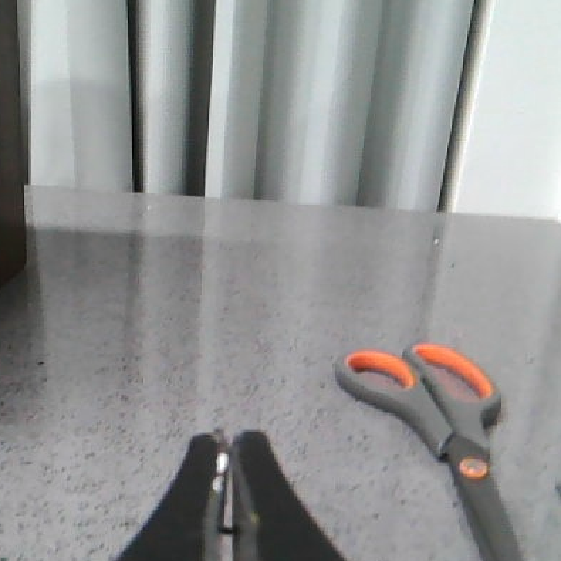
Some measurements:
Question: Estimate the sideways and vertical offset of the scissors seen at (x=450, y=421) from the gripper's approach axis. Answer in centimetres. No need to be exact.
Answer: 10 centimetres to the right / 10 centimetres down.

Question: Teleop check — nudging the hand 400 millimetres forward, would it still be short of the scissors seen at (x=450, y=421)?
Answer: no

